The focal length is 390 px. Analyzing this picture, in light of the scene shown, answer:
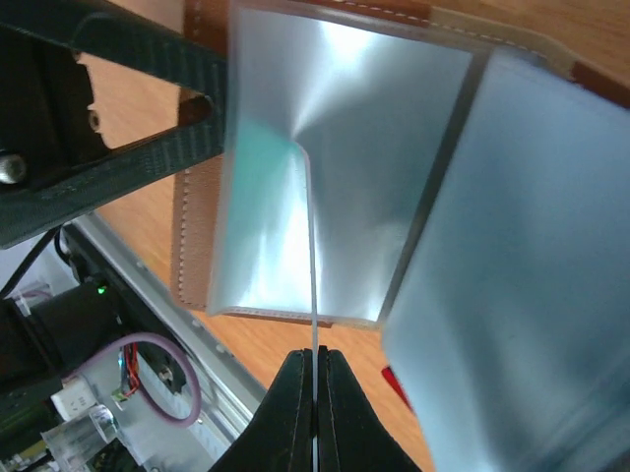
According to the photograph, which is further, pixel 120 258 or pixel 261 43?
pixel 120 258

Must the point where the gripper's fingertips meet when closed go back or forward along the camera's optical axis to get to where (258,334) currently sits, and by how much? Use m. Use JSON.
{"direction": "forward", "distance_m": 0.123}

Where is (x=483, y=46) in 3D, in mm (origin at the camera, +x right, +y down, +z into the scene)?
(38, -42, 86)

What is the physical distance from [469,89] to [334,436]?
0.258 ft

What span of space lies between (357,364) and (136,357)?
0.253m

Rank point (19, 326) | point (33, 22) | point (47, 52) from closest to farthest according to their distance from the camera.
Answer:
point (33, 22), point (47, 52), point (19, 326)

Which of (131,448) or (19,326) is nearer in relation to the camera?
(19,326)

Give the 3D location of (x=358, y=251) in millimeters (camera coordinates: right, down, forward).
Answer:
(14, 5, 117)

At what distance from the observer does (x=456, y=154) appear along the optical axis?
0.097 meters

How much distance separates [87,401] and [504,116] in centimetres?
84.2

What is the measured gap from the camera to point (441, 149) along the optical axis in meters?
0.098

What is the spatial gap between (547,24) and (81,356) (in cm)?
36.6

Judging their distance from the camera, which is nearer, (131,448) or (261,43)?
(261,43)

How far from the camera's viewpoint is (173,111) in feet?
0.623

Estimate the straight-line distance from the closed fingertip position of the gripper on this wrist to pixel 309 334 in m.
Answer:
0.091

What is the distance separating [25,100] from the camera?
92 mm

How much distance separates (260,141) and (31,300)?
2.076 ft

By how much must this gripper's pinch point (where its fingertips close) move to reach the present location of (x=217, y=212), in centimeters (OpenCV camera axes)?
(-2.8, -4.0, 1.8)

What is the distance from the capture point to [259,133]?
0.323ft

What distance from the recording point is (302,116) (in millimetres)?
95

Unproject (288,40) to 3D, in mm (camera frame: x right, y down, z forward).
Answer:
(-5, -44, 89)

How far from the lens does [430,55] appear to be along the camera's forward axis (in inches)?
3.36

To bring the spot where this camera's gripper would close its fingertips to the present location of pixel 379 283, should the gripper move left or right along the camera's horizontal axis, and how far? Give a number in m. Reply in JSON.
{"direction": "right", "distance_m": 0.021}

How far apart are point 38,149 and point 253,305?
7.4cm

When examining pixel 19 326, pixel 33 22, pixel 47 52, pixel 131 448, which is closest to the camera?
pixel 33 22

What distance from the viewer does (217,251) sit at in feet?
0.393

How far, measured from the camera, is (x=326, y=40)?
0.289ft
